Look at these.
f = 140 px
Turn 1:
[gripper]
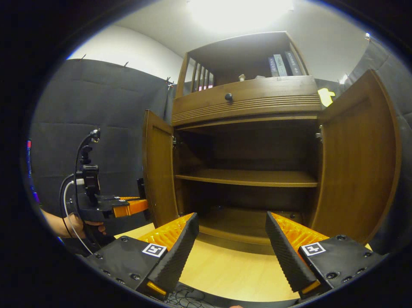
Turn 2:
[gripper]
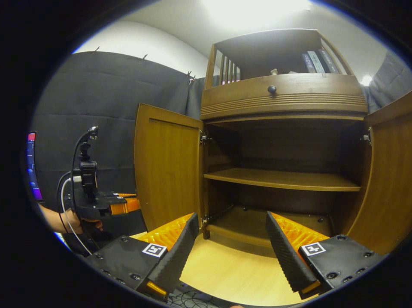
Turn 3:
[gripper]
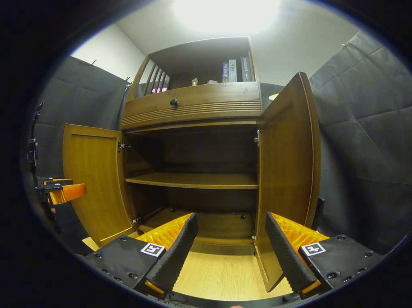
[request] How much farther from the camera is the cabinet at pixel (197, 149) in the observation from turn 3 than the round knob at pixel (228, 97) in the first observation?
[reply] 45.9 centimeters
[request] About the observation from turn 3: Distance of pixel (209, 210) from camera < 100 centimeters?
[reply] yes
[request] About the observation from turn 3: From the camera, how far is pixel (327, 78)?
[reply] 58.6 centimeters
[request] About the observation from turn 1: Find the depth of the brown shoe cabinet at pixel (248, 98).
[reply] 41.0 centimeters
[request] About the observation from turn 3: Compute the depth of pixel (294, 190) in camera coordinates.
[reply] 14.5 centimeters
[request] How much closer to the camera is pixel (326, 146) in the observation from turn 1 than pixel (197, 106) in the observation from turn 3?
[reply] 19.8 centimeters
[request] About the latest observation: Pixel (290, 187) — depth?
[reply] 15.9 centimeters
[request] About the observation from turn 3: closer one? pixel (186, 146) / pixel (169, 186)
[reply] pixel (169, 186)
